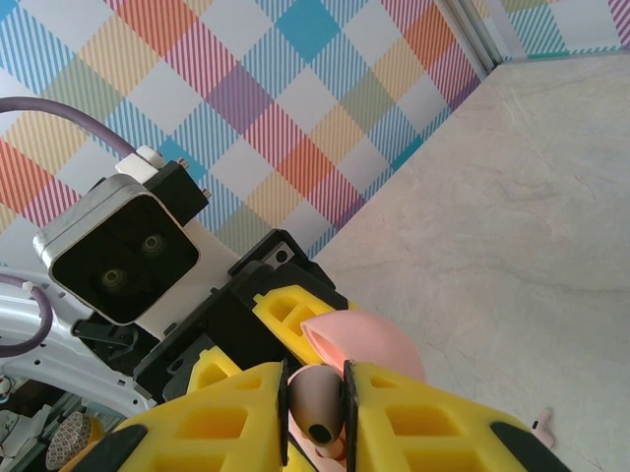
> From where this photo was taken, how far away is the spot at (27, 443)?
108.1 centimeters.
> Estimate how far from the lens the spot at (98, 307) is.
13.5 centimeters.
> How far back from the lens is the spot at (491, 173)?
56.1 centimeters.
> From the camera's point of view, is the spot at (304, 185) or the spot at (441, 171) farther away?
The spot at (304, 185).
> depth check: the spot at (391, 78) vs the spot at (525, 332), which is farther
The spot at (391, 78).
